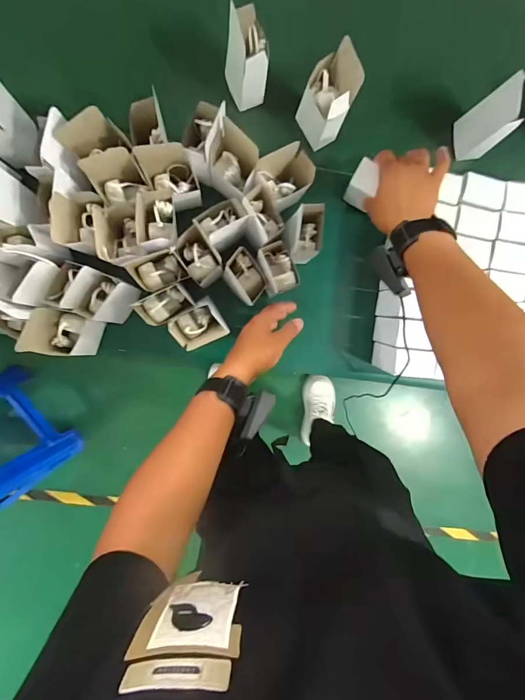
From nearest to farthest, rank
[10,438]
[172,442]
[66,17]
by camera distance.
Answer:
[172,442]
[66,17]
[10,438]

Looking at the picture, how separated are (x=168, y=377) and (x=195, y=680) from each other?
1527 millimetres

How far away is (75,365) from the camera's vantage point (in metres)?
1.444

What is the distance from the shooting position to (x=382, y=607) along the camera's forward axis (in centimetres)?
22.3

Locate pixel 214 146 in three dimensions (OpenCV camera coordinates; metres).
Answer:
(-0.068, -0.285, 0.507)

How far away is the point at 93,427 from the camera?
61.53 inches

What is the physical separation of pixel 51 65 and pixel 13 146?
0.146 meters

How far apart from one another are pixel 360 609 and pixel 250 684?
0.254 ft

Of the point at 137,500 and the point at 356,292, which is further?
the point at 356,292

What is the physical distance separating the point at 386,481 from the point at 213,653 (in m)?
0.470

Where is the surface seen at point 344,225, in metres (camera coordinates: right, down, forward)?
(0.143, -0.219, 0.632)

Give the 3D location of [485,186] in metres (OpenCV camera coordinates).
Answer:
(0.337, -0.246, 0.544)

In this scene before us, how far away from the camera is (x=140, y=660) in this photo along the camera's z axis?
0.213 m

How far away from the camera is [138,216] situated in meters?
0.463

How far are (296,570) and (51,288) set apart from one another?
47.0 cm

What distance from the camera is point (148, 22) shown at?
1.946ft

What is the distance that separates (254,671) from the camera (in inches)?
7.89

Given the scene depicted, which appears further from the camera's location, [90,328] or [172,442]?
[90,328]

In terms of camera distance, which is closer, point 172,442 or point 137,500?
point 137,500

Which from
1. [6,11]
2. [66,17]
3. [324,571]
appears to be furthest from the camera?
[66,17]

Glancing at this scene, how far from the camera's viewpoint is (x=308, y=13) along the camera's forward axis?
1.977 ft

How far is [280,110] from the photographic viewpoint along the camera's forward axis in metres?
0.685

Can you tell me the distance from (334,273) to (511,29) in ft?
1.685
